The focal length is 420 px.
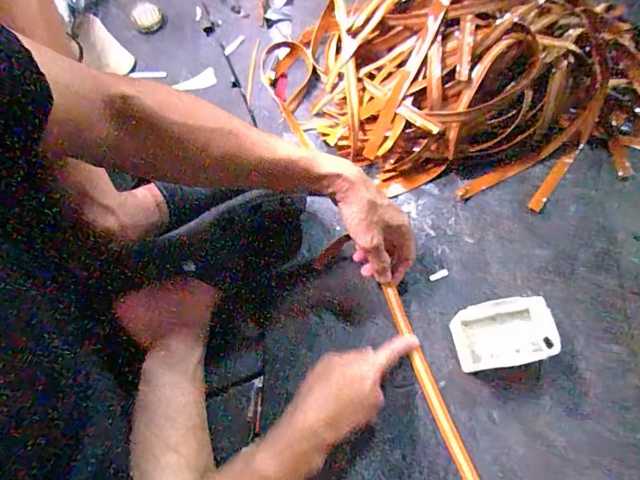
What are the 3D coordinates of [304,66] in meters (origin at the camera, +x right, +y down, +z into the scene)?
(-0.024, -0.281, 0.682)

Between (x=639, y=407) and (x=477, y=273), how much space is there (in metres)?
0.226

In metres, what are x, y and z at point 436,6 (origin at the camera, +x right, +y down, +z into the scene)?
(0.151, -0.303, 0.541)

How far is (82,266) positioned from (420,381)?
14.81 inches

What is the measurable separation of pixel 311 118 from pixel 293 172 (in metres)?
0.249

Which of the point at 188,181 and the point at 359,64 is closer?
the point at 188,181

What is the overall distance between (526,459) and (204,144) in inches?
18.01

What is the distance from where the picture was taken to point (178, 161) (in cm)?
40.1

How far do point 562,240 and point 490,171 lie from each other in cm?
12.5

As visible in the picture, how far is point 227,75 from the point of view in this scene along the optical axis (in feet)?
2.227

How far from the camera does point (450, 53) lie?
52.2 centimetres

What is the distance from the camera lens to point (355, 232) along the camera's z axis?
1.480 ft

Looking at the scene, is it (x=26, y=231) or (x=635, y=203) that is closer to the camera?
(x=26, y=231)

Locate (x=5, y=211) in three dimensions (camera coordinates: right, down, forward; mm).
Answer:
(-264, -24, 363)

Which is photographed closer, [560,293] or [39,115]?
[39,115]

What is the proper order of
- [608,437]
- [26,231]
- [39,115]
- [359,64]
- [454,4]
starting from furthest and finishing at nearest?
[359,64] > [454,4] > [608,437] > [26,231] > [39,115]

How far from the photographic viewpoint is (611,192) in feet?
1.827

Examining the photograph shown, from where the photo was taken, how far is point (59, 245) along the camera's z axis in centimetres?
40.1

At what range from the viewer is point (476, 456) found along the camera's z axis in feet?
1.455

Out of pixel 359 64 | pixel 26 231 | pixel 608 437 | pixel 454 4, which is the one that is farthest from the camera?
pixel 359 64

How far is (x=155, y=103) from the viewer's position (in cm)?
36.8

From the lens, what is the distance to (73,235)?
1.337ft

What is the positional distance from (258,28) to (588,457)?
768 mm
